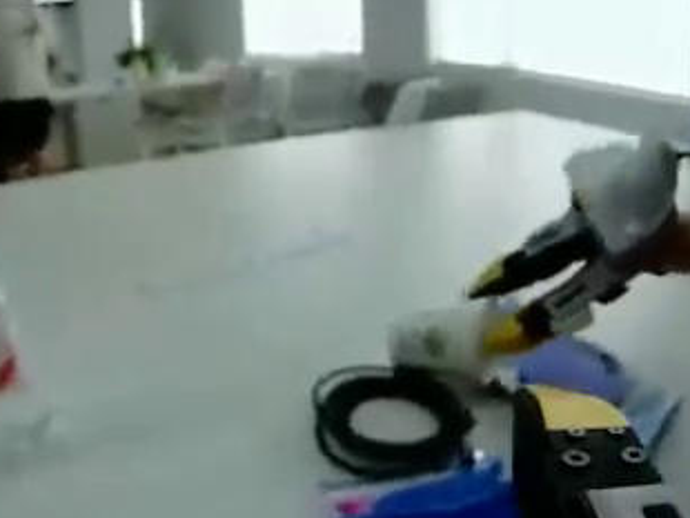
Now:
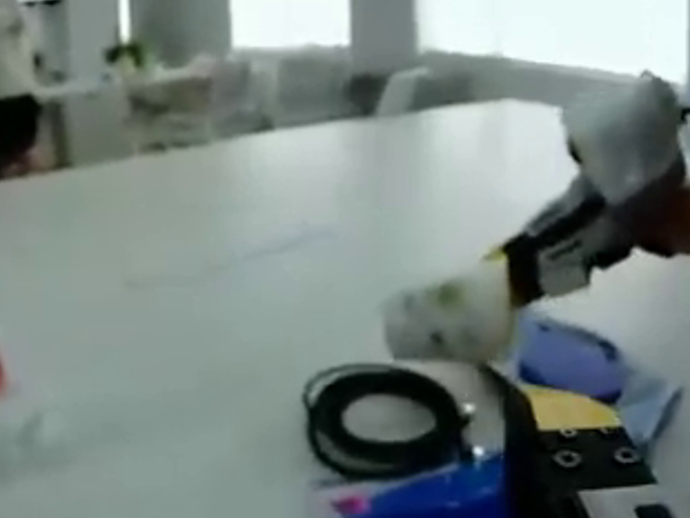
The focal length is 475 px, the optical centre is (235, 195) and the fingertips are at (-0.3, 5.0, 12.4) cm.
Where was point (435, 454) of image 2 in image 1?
[437, 458]
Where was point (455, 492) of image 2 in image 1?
[455, 495]
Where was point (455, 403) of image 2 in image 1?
[460, 407]
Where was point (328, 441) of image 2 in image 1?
[335, 441]
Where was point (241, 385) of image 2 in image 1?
[250, 388]
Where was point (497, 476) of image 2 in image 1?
[498, 480]
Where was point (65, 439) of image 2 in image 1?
[71, 438]
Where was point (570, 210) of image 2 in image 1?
[567, 235]
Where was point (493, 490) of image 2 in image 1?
[491, 494]
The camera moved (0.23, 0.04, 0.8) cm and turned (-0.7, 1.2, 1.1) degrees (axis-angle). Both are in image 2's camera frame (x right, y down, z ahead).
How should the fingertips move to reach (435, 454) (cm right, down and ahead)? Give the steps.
Match in image 1: (437, 458)
Lens distortion: too large to triangulate
Estimated depth ≈ 24.9 cm
Right of the camera ≈ 12.7 cm
Down from the camera ≈ 16.5 cm
From the fingertips = (right, down, depth) - fingertips = (12.7, 16.5, 24.9) - (-0.3, 5.0, 12.4) = (13.0, 11.5, 12.5) cm
Is that point where the fingertips would close? no
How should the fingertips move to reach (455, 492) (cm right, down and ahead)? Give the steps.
Match in image 1: (455, 495)
Lens distortion: too large to triangulate
Estimated depth ≈ 20.0 cm
Right of the camera ≈ 12.0 cm
Down from the camera ≈ 16.2 cm
From the fingertips = (right, down, depth) - fingertips = (12.0, 16.2, 20.0) - (-0.3, 5.0, 12.4) = (12.3, 11.2, 7.6) cm
Is that point where the fingertips would close? no
